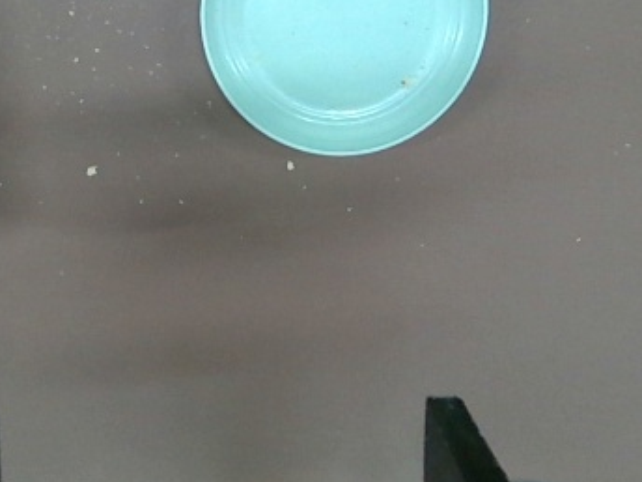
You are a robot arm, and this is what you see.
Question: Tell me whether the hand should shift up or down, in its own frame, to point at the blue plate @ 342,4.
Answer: up

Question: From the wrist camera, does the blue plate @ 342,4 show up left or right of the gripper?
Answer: right

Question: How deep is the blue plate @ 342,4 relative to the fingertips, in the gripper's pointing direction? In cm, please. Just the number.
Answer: 36.5

